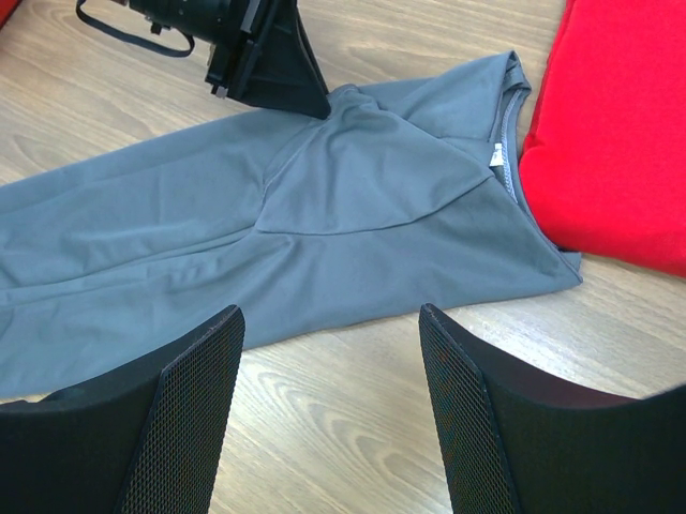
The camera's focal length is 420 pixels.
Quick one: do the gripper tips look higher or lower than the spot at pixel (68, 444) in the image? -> In the image, the gripper tips appear higher than the spot at pixel (68, 444).
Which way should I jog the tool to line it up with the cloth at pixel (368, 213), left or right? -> The cloth at pixel (368, 213)? right.
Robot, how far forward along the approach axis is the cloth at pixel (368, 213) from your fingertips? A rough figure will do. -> 15 centimetres in the pointing direction.
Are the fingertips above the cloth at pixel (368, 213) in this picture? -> No.
